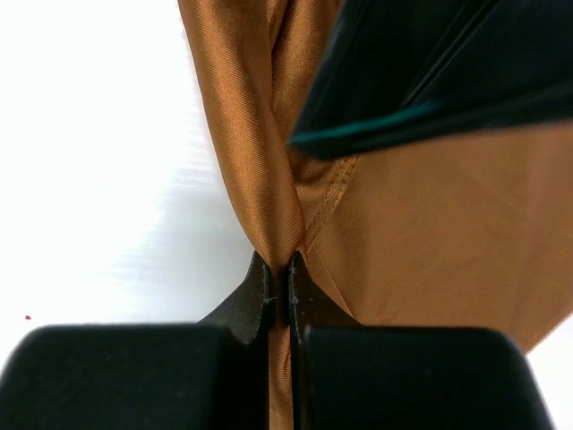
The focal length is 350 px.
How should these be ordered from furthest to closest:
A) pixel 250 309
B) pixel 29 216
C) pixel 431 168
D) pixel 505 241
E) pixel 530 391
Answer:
pixel 505 241, pixel 431 168, pixel 29 216, pixel 250 309, pixel 530 391

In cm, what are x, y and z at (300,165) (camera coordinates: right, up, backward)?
(0.6, 2.1, -14.4)

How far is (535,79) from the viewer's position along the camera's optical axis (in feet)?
0.222

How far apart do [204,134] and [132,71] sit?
33mm

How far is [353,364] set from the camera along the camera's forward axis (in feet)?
0.105

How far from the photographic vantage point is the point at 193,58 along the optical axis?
128mm

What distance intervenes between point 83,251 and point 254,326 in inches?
3.59

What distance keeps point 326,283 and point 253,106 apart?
0.082 m

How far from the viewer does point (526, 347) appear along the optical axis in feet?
0.685

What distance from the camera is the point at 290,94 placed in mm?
139

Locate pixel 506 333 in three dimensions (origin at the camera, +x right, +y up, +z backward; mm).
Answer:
(130, -69, -203)

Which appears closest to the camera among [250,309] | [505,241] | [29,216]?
[250,309]

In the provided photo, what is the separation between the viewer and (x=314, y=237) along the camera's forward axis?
0.490 feet

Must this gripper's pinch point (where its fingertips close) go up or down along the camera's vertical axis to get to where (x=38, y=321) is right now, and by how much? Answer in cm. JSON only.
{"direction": "down", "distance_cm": 2.1}

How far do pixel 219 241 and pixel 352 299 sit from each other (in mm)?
70

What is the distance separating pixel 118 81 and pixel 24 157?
4.3 centimetres

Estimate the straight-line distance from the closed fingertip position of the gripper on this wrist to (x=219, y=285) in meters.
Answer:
0.028

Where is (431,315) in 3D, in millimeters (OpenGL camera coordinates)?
(79, -54, -187)

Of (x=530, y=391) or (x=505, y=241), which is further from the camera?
(x=505, y=241)

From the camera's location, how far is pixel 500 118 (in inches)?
2.89

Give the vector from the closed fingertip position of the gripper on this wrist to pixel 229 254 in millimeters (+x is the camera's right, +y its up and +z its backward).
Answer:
(-22, 4, -1)

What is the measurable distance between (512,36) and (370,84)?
0.028 meters

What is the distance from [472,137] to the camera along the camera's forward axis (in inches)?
6.44

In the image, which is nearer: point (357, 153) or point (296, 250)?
point (357, 153)

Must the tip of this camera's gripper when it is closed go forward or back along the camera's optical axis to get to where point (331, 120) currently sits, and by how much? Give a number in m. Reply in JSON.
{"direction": "back", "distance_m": 0.059}

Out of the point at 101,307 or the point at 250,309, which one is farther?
the point at 101,307

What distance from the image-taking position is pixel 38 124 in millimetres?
121
